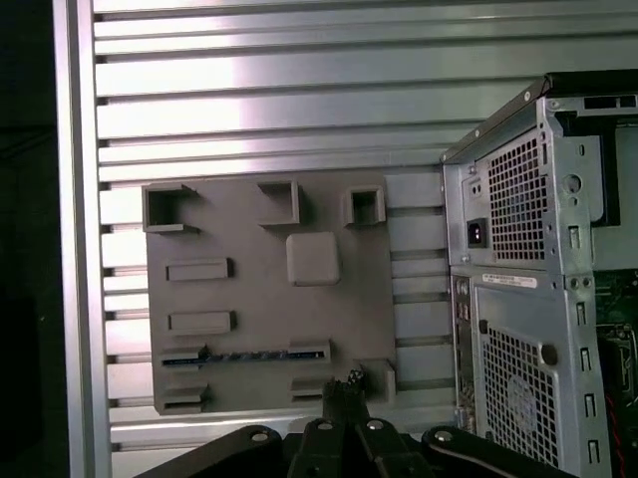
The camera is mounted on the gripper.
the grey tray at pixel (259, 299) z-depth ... 35.1 cm
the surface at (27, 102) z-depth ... 115.7 cm
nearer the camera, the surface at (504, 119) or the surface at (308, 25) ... the surface at (504, 119)
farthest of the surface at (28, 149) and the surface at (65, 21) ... the surface at (28, 149)
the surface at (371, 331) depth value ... 35.3 cm
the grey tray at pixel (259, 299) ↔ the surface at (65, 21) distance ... 31.6 cm
